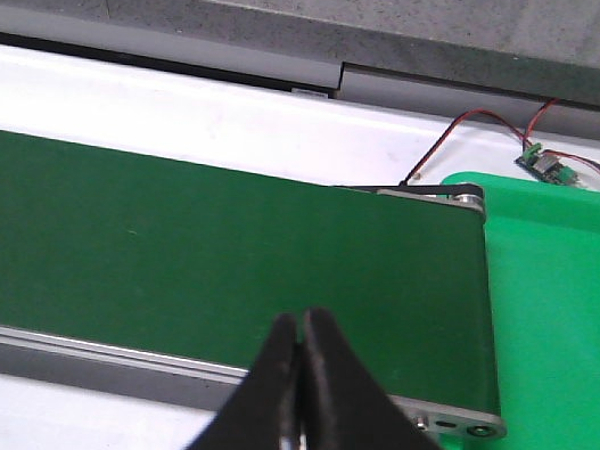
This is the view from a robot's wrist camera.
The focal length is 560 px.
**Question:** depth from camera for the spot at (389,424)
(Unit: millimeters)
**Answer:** 74 mm

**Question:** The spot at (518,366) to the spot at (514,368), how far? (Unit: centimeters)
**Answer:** 0.4 cm

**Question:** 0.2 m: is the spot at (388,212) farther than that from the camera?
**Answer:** yep

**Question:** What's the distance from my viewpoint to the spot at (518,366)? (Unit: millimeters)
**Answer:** 402 mm

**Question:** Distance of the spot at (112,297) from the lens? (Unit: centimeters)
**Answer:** 33.5 cm

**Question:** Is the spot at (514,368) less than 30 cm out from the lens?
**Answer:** nope

